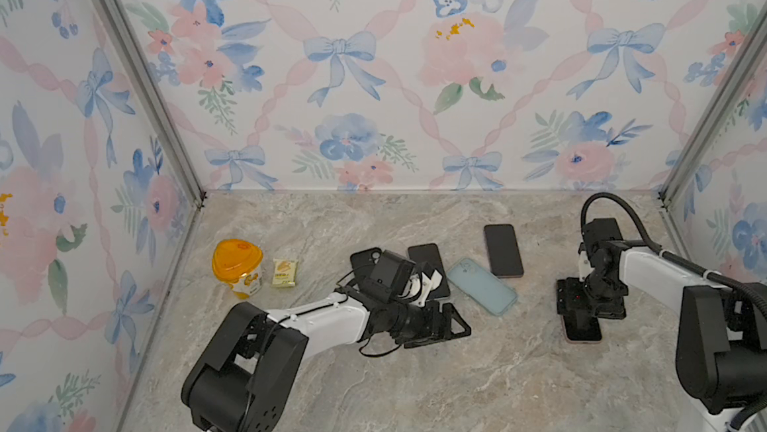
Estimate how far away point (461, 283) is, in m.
1.068
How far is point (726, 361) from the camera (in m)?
0.541
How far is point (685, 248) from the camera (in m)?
1.190
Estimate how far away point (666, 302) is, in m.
0.649
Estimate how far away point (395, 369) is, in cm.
94.2
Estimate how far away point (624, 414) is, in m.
0.895
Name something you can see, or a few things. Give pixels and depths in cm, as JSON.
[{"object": "black phone", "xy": [505, 260], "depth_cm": 109.7}, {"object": "small yellow snack packet", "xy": [283, 272], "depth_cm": 106.4}]
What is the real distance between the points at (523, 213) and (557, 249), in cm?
12.8
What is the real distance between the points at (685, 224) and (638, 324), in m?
0.376
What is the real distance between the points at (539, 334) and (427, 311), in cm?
28.5
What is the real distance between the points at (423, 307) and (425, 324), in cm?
3.1
